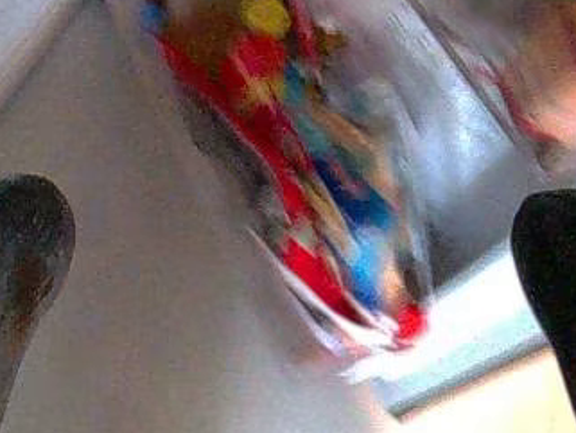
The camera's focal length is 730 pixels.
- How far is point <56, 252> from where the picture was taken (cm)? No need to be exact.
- 10 centimeters
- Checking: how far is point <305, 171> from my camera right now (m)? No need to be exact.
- 0.57 meters
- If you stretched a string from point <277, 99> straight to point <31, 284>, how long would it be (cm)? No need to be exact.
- 49 centimeters
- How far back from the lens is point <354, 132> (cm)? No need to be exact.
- 57 centimeters
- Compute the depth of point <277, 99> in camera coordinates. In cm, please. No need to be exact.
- 57 centimeters
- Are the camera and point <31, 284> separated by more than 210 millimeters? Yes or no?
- no
